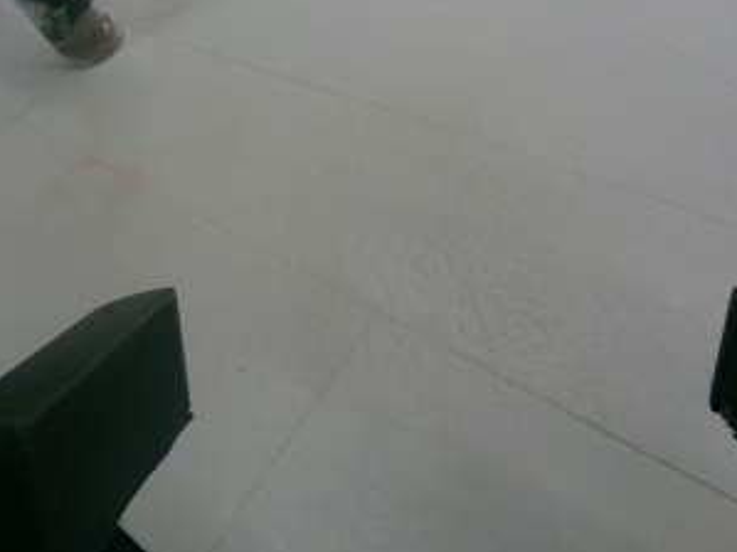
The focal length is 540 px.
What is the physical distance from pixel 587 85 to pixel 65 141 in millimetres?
274

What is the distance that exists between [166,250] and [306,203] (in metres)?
0.07

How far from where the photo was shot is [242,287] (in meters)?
0.23

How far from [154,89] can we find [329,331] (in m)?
0.19

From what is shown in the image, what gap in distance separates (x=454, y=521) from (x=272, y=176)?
0.17 m

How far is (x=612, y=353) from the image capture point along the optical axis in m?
0.18

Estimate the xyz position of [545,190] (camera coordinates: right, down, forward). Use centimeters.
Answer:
(7.3, -3.5, 21.6)

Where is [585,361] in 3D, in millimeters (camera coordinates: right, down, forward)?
(74, 29, 178)

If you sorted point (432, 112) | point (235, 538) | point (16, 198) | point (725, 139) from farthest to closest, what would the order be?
point (16, 198) → point (432, 112) → point (725, 139) → point (235, 538)

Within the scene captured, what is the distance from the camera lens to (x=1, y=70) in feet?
1.16

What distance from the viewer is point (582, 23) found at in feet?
0.86

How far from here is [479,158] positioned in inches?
9.11

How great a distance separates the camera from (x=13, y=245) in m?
0.27

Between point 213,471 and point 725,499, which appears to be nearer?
point 725,499

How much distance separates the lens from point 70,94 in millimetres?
323

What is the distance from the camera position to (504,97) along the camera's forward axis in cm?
24.8

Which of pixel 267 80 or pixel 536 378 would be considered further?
pixel 267 80

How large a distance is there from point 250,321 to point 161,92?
0.17 metres

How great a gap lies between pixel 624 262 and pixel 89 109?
0.959ft

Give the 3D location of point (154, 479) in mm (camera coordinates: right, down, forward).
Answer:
(-74, 71, 191)

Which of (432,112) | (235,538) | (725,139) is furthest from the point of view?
(432,112)

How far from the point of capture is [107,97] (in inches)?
12.36

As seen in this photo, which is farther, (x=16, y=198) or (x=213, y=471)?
(x=16, y=198)
